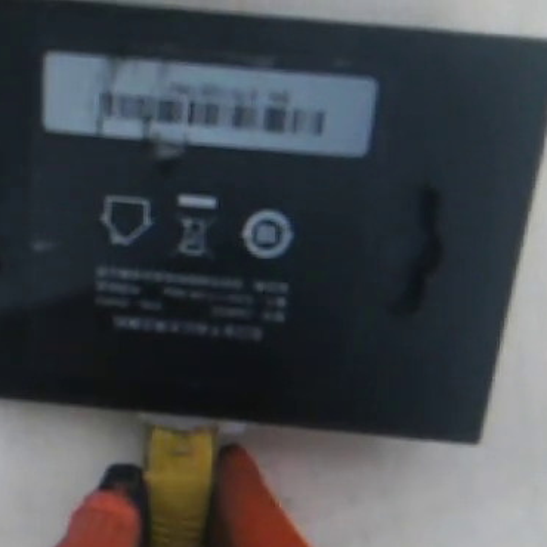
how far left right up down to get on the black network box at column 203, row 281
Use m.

Right by 0.003 m and up by 0.045 m

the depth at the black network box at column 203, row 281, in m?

0.091 m

